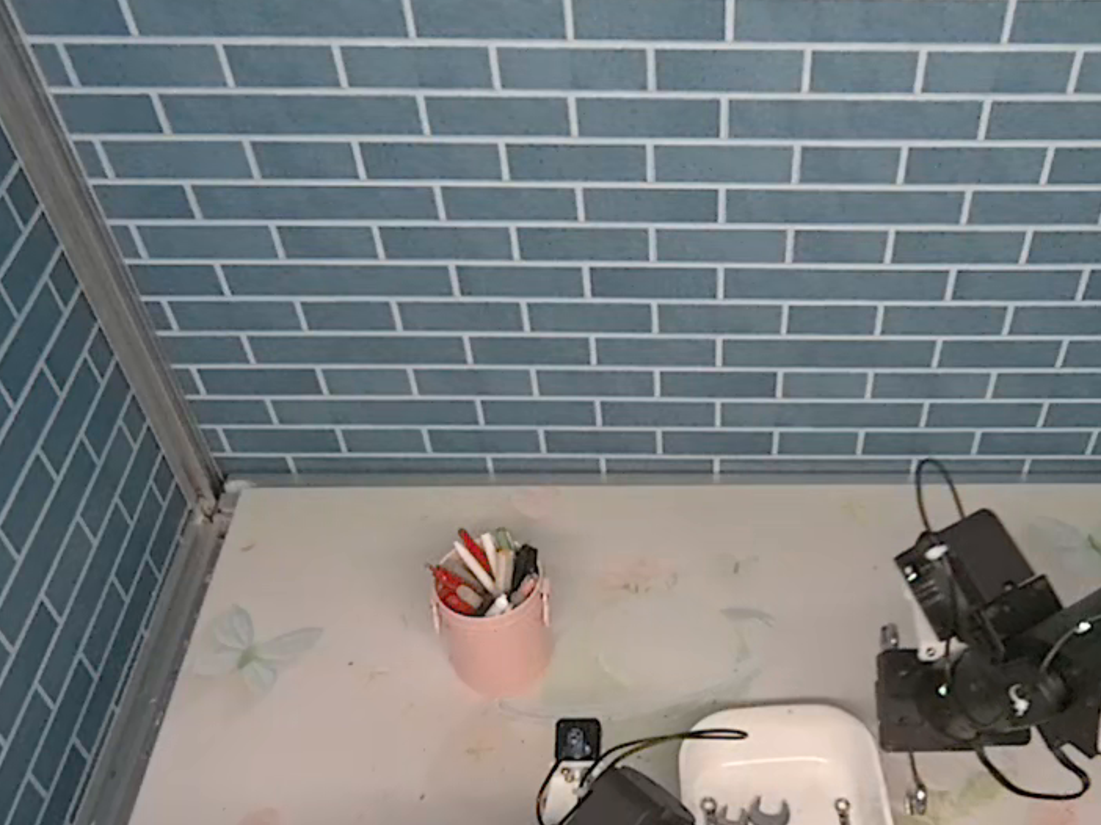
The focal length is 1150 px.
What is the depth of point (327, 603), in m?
1.127
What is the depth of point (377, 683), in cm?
106.8
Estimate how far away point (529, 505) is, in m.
1.218
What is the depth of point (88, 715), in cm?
104.8
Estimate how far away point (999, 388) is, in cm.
117.2
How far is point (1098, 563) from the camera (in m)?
1.177
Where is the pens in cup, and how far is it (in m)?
(490, 571), 1.031 m
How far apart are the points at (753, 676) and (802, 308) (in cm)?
35.3
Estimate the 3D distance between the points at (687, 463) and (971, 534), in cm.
63.2
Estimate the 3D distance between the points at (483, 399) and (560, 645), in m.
0.283
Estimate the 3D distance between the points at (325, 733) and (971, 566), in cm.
64.5
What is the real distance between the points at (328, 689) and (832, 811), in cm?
47.6
